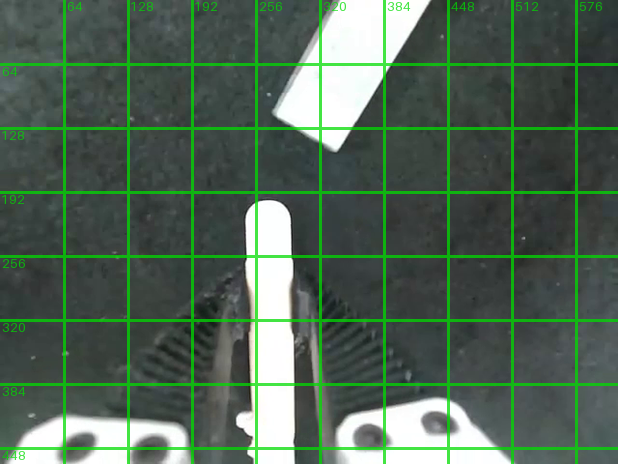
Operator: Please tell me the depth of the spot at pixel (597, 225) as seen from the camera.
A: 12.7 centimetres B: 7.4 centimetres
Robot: A
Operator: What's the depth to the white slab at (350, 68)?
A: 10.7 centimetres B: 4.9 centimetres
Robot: A
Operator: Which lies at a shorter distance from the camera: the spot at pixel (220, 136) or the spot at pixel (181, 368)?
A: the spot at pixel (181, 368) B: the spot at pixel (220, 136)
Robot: A
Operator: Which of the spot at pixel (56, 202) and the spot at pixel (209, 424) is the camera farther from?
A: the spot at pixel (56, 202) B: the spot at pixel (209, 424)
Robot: A
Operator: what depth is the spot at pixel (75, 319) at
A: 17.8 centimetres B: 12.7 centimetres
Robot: B
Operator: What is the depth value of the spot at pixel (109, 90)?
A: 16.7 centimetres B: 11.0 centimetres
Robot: B
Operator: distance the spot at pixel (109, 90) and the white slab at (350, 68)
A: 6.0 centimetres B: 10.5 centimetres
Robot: A
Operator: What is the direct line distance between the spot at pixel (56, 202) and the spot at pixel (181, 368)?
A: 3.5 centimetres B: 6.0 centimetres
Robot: B
